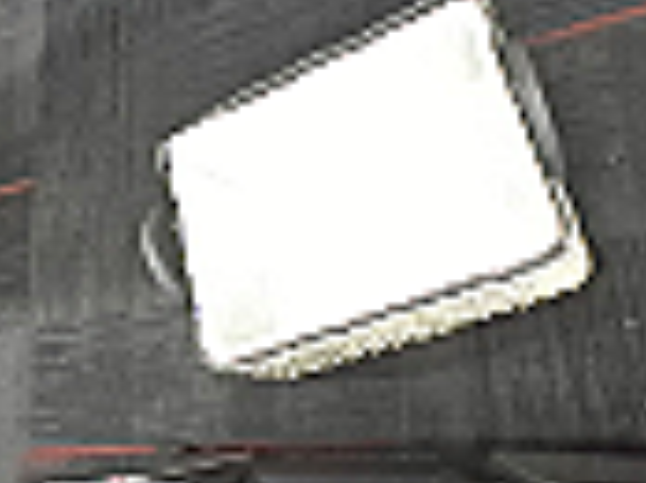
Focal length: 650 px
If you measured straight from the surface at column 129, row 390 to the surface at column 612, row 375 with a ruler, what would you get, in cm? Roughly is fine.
63 cm
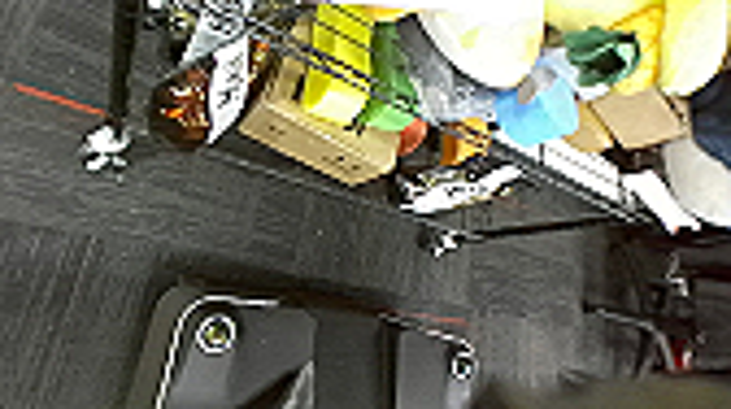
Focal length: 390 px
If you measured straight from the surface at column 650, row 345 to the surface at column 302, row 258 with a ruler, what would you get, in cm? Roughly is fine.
164 cm
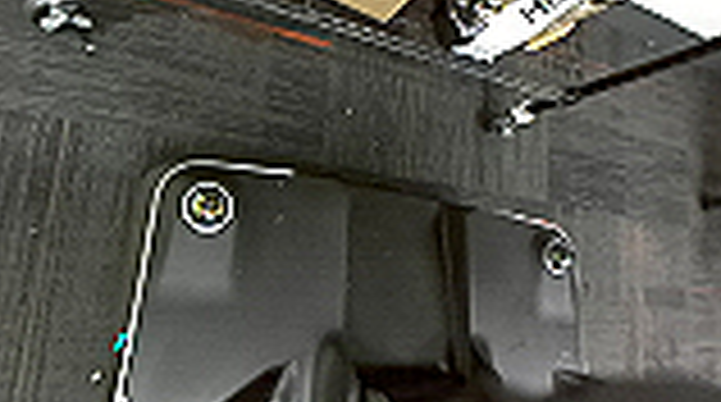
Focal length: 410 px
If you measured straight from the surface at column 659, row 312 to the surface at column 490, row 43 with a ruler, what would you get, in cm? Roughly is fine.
106 cm
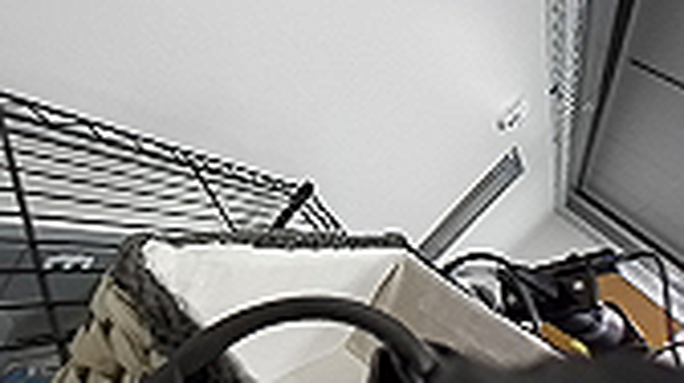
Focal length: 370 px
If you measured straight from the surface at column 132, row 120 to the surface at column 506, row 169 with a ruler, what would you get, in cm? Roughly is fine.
168 cm
